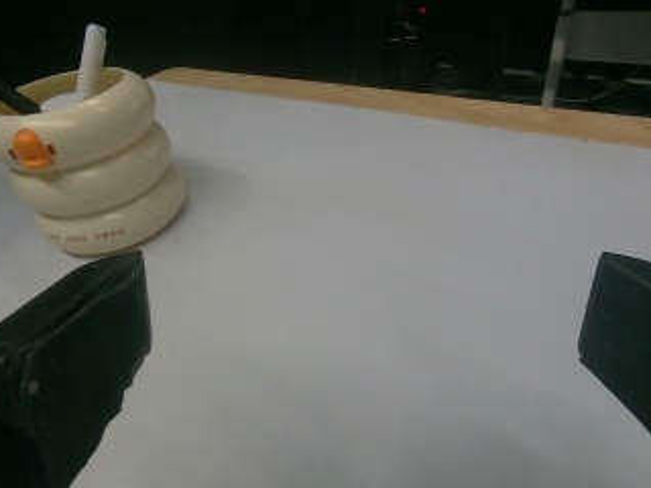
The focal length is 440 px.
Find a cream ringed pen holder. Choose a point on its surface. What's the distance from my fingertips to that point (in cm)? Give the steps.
Where the fingertips would meet: pixel (353, 269), depth ≈ 11.2 cm
Cream ringed pen holder: pixel (84, 151), depth ≈ 24.8 cm
Forward = object depth - fingertip depth = 24.8 - 11.2 = 13.6 cm
Right of the fingertips ≈ -14.1 cm
Down from the fingertips ≈ -5.8 cm
Total distance = sqrt(forward^2 + right^2 + down^2) = sqrt(13.6^2 + (-14.1)^2 + (-5.8)^2) = 20.4 cm
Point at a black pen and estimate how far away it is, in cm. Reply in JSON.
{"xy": [7, 94], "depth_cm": 26.0}
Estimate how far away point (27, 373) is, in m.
0.055
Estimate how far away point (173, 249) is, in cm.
29.7
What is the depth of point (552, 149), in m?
0.334
